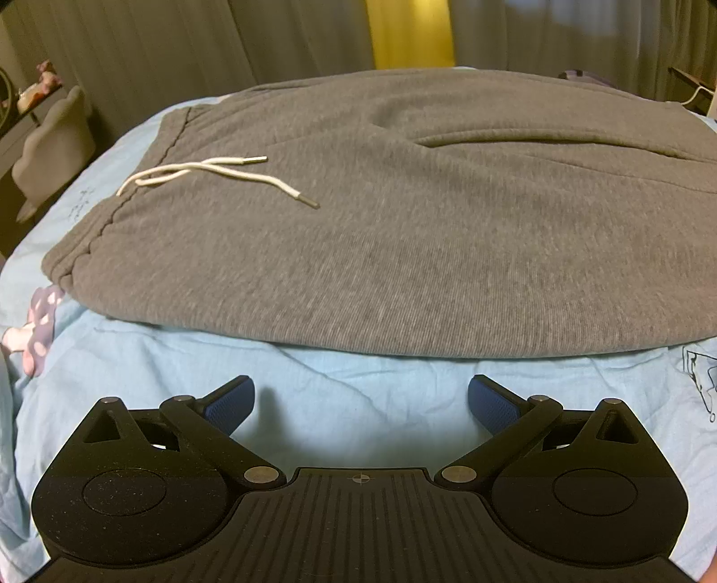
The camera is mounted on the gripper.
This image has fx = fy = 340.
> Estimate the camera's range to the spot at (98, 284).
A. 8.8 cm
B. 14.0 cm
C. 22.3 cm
C
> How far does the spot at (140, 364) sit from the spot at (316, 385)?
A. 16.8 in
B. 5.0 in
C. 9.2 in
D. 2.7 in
B
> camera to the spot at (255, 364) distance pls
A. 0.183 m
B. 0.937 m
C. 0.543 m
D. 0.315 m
A
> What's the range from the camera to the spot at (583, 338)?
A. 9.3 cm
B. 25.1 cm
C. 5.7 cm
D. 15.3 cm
D
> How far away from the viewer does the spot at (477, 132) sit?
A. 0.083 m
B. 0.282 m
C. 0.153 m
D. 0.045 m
B
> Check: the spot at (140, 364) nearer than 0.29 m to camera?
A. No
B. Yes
B
